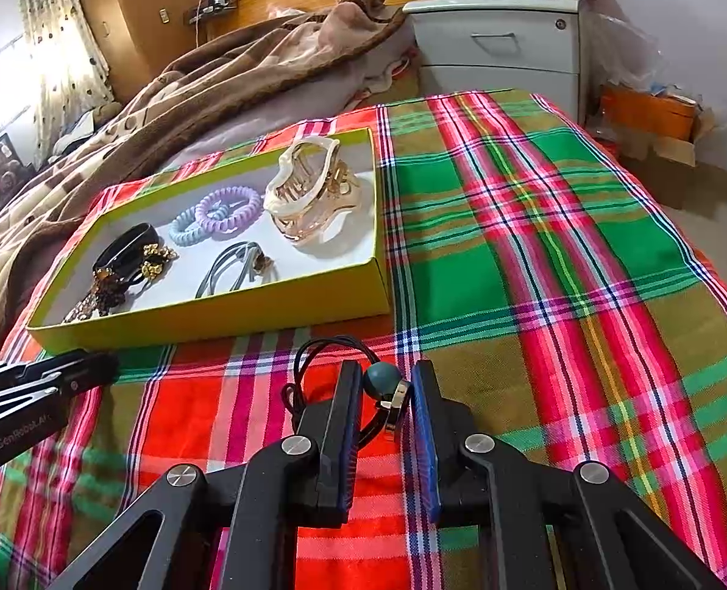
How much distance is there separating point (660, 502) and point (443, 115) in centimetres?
33.1

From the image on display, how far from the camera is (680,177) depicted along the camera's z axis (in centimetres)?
74.6

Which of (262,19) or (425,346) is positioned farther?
(262,19)

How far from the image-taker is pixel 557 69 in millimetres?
598

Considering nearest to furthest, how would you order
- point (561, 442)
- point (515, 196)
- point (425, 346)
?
point (561, 442) → point (425, 346) → point (515, 196)

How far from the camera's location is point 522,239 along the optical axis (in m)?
0.18

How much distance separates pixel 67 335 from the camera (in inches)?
7.59

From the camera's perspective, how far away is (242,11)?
137.4 cm

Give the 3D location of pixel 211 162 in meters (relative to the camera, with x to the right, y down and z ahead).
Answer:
(-0.169, -0.143, 0.370)

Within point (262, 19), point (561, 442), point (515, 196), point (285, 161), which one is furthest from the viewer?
point (262, 19)

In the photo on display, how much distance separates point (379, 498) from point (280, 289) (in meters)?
0.09

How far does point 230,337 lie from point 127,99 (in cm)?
246.4

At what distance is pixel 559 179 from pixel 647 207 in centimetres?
6.2

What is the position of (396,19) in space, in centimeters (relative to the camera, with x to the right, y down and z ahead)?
(7.0, -65.4, 71.4)

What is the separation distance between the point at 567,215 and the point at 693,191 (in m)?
1.07

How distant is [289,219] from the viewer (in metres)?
0.20

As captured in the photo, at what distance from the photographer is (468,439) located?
0.257 ft

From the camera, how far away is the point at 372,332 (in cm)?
17.0

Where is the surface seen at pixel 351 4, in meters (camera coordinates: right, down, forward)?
(-0.039, -0.704, 0.713)

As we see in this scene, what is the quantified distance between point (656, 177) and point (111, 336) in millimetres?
1195

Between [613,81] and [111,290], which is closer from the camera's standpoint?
[111,290]

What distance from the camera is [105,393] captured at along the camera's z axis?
0.596ft

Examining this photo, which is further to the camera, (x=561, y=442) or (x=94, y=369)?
(x=94, y=369)
